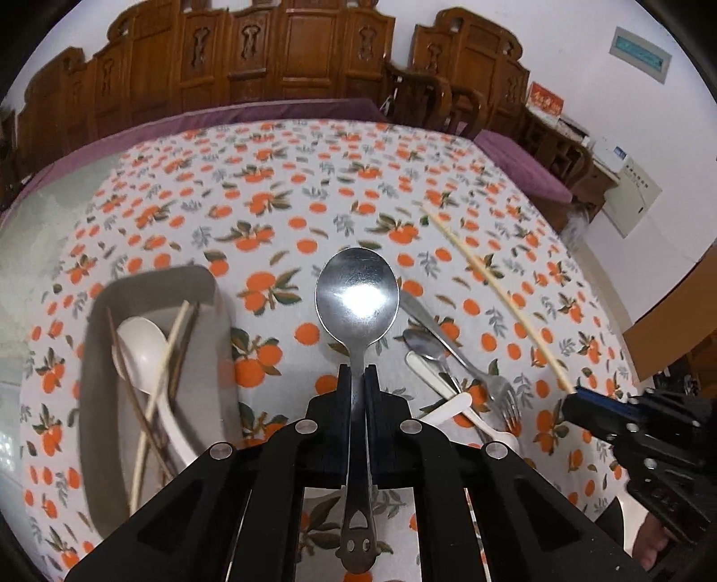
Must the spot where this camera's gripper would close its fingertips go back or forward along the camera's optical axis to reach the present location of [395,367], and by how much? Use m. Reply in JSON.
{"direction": "forward", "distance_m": 0.097}

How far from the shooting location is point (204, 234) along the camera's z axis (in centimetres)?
27.3

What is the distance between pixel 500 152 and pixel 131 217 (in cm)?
115.4

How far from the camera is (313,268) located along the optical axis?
0.885 ft

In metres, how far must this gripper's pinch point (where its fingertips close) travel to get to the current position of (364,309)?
0.03

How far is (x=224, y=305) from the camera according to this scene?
0.659 feet

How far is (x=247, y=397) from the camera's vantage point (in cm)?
19.2

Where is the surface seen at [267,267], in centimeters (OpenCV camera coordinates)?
(-9.0, -3.8, 26.1)

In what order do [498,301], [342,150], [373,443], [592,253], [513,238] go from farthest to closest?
[592,253] > [342,150] > [513,238] > [498,301] > [373,443]

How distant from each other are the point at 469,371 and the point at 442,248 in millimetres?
156

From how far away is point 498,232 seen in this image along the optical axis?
36.8 centimetres

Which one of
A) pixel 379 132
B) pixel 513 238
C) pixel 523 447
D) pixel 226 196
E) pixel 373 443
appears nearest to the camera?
pixel 373 443

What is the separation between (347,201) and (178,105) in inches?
43.22

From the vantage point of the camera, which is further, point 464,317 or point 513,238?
point 513,238

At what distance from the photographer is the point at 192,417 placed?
17.0cm

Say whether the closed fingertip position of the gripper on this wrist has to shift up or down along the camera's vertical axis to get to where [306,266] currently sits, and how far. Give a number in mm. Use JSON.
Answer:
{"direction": "up", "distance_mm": 73}

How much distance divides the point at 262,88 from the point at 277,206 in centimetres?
96.1

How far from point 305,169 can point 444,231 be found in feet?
0.72

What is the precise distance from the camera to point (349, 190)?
0.36 metres

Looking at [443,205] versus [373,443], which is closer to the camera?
[373,443]

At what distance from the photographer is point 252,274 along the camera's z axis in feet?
0.83

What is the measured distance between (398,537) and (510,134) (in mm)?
1707

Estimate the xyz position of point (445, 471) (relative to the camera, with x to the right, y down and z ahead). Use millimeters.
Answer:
(23, 43, 59)

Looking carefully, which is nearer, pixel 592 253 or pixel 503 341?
pixel 503 341

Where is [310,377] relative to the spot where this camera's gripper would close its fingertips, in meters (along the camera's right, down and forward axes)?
(-0.037, 0.022, 0.080)

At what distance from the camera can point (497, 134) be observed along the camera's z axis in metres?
1.10

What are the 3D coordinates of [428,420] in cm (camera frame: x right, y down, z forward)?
(5.3, 8.7, 19.0)
